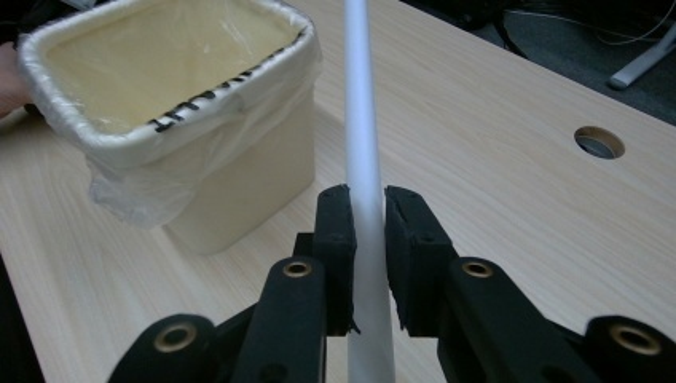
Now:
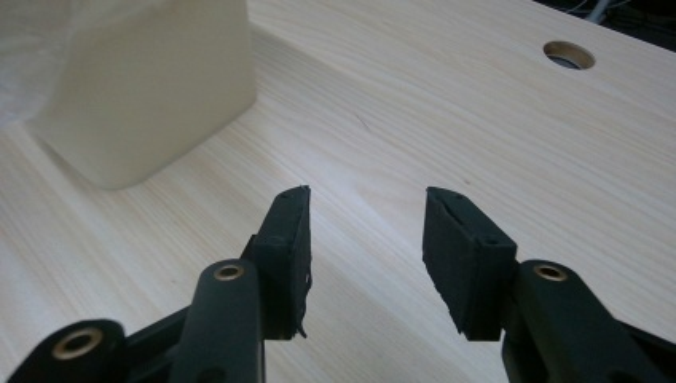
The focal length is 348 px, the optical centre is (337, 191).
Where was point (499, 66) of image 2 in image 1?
[530, 153]
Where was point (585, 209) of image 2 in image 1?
[591, 305]
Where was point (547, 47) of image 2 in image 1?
[579, 131]
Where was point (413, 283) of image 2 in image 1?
[431, 359]
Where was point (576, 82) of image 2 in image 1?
[602, 172]
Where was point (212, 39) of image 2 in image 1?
[287, 150]
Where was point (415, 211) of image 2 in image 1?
hidden
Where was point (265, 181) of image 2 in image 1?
hidden
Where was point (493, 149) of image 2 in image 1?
[513, 239]
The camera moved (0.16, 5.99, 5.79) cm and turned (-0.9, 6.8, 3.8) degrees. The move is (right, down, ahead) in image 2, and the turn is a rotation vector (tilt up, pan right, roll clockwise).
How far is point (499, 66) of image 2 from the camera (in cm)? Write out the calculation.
In image 1: (530, 153)
Lens distortion: small
Without the rotation = (530, 153) rotated by (0.9, -6.8, -3.8) degrees = (477, 139)
Shift in y = 139 - 66 = 73 px
Pixels from centre = 139 - 191 = -52 px
Depth = (focal length * move down - pixels from centre * move ahead) / shift = (348 * 5.99 - (-52) * 5.79) / 73 = (2084.52 - (-301.08)) / 73 = 2385.6 / 73 = 32.7 cm
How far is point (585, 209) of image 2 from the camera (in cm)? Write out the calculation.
In image 1: (591, 305)
Lens distortion: small
Without the rotation = (591, 305) rotated by (0.9, -6.8, -3.8) degrees = (538, 276)
Shift in y = 276 - 209 = 67 px
Pixels from centre = 276 - 191 = 85 px
Depth = (focal length * move down - pixels from centre * move ahead) / shift = (348 * 5.99 - 85 * 5.79) / 67 = (2084.52 - 492.15) / 67 = 1592.37 / 67 = 23.8 cm
